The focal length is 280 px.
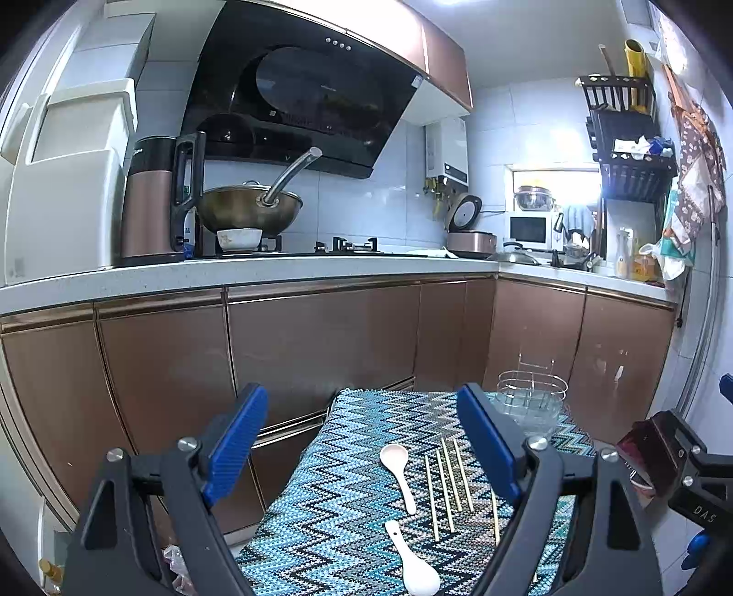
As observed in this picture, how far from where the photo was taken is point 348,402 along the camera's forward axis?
25.60 inches

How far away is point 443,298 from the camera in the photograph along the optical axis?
933 millimetres

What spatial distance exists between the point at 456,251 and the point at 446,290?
0.819 meters

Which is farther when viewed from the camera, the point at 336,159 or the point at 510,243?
the point at 510,243

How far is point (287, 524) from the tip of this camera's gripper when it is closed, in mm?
329

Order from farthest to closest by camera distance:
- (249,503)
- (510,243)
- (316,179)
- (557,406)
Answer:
(510,243)
(316,179)
(249,503)
(557,406)

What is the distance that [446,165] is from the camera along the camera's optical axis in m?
1.510

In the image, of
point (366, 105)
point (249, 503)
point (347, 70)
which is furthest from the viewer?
point (366, 105)

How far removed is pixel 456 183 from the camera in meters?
1.623

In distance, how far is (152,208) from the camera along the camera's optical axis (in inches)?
15.13

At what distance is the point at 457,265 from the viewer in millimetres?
949

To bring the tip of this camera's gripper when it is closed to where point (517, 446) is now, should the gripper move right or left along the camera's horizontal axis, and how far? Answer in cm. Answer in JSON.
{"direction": "right", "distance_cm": 5.3}

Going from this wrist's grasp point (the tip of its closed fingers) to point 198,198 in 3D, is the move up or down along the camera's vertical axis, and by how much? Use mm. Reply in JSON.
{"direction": "up", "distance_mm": 240}

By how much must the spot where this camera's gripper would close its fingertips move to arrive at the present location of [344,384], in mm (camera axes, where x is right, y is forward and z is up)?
(-47, 579, -162)

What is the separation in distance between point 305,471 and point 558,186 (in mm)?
1986

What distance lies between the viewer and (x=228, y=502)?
51.1cm

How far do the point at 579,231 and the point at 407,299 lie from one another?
3.696 feet

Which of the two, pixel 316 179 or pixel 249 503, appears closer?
pixel 249 503

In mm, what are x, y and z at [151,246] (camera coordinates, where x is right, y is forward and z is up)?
(-387, 399, 114)

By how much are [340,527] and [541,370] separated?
3.767 ft

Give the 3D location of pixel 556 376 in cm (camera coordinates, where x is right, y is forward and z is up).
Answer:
(86.7, 101.6, -30.1)

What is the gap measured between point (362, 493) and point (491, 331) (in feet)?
3.627

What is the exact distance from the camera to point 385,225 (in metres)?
1.463

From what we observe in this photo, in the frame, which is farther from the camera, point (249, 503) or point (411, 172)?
point (411, 172)

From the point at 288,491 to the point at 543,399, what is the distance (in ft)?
1.543

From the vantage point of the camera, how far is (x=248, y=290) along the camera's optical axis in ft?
1.654

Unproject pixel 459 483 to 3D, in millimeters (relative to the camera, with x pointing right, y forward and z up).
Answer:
(158, 378, -287)
